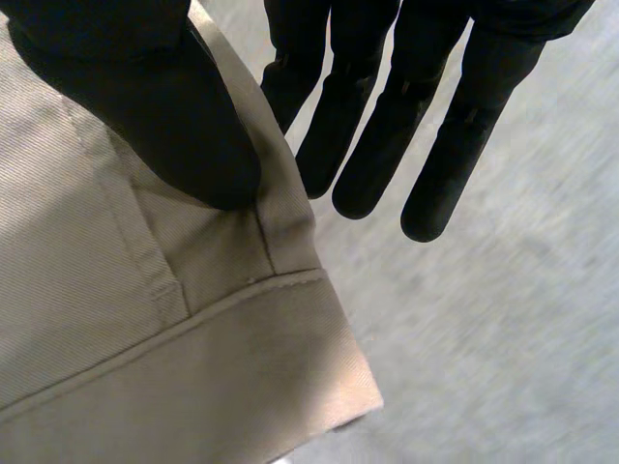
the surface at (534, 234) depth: 23 inches
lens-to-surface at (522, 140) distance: 24 inches
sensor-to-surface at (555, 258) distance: 23 inches
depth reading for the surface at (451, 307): 25 inches
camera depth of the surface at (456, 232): 25 inches
